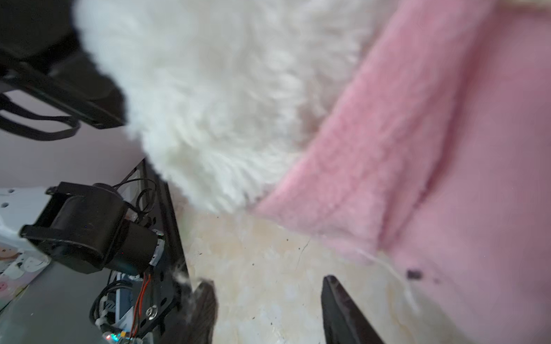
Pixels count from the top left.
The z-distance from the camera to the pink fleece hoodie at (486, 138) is 5.0 cm.
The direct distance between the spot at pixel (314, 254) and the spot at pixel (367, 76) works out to 22.1 cm.
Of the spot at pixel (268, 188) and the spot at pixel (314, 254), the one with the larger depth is the spot at pixel (314, 254).
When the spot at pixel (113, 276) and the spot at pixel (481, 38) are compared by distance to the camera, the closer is the spot at pixel (481, 38).
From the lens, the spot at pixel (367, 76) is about 4.5 cm away.
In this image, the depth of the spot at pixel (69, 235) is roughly 24.8 cm.
